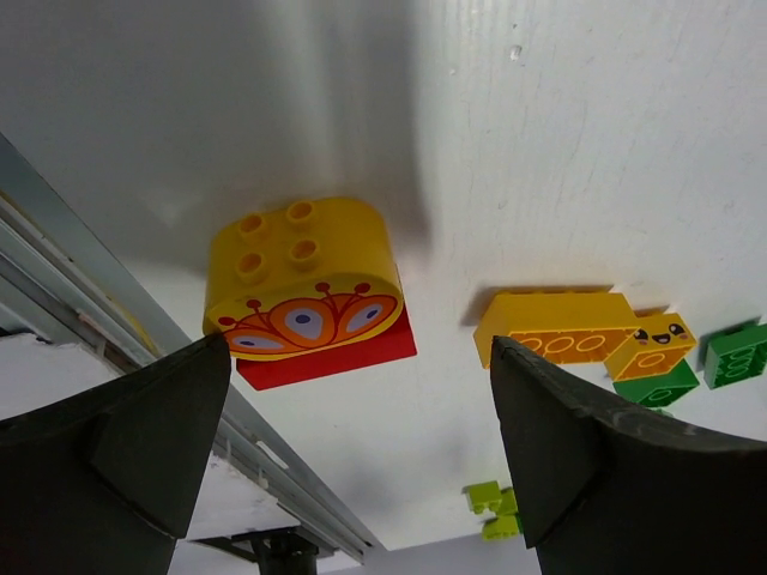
(1) If the image were spun a whole turn in its own plane, would the green brick seen at (736, 356) lie to the left or right of the lego seen at (571, 328)?
Solution: right
(2) To find the lego seen at (571, 328) in a copy of this photo flipped top-to-bottom, should you look on the right or left?
Solution: right
(3) If the goal is to get the green brick seen at (736, 356) farther from the photo's vertical midline, should I tap its left or right side?
Solution: left
